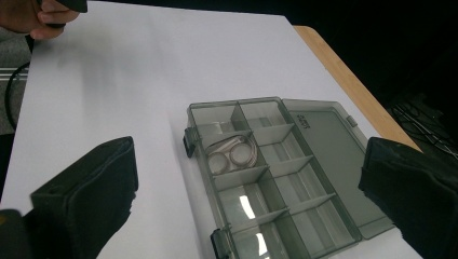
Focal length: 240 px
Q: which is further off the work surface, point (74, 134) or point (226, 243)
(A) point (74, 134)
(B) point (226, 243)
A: (B)
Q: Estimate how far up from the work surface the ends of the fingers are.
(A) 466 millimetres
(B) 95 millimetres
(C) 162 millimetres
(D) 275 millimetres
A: (C)
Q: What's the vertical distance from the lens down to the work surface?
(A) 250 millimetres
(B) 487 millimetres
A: (A)
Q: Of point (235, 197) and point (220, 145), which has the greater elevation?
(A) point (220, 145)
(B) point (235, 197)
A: (A)
